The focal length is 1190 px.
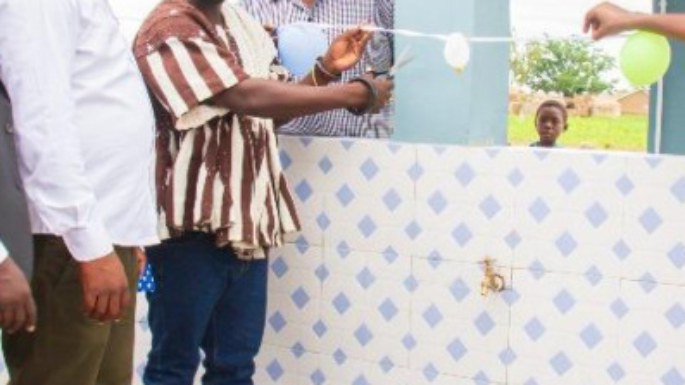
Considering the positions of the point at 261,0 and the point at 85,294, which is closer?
the point at 85,294

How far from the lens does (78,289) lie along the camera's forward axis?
133 inches

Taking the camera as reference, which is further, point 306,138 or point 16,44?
point 306,138

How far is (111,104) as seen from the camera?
3.36 metres

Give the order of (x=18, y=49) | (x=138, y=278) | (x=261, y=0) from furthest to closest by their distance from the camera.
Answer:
(x=261, y=0), (x=138, y=278), (x=18, y=49)

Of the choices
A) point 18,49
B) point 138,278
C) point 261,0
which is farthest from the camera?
point 261,0

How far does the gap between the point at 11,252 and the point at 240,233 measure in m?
0.93

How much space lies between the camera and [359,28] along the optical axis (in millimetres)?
4086

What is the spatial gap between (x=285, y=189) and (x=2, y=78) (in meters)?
1.19

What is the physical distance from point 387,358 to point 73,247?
135cm

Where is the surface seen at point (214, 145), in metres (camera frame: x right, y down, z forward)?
(-0.41, -0.15, 3.86)

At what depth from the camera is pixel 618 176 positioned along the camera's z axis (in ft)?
11.8

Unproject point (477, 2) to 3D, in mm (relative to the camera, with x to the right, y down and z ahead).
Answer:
(468, -660, 4081)

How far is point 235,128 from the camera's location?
3900mm

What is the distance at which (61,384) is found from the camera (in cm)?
341

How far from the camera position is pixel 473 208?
12.8 feet

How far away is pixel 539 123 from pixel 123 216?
4.01m

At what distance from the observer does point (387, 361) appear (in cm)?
413

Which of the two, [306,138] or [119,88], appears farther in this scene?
[306,138]

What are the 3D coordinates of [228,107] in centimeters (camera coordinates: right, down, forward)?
(-36, -27, 376)

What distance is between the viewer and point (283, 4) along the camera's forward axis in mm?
5039

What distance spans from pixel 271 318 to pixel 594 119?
17.3 ft

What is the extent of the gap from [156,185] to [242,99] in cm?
43
